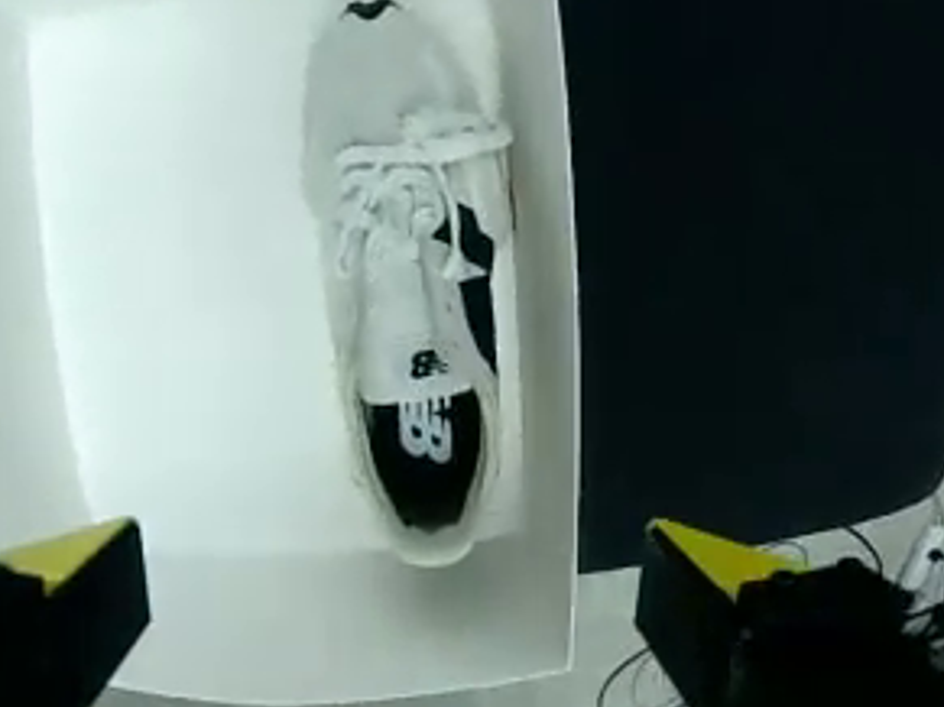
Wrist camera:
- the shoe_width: 8.3 centimetres
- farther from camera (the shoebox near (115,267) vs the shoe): The shoebox
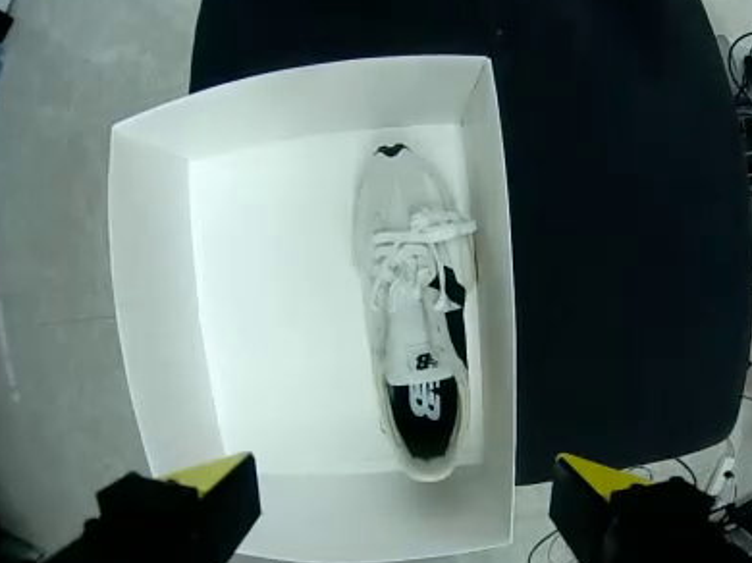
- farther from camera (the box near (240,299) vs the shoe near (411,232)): The box
